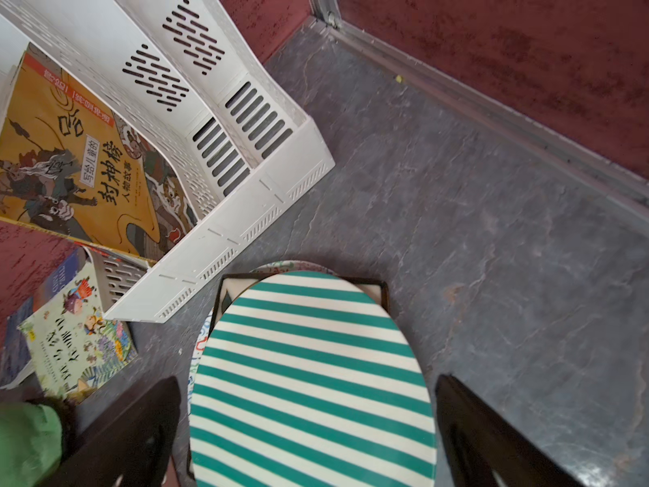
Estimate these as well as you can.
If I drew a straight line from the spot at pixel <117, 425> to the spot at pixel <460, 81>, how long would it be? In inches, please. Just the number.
19
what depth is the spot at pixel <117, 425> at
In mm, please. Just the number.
67
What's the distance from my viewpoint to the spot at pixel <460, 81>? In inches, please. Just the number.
16
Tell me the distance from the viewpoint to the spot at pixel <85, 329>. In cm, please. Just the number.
41
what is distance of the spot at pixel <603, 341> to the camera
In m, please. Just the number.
0.24
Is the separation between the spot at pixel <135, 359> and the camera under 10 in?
no
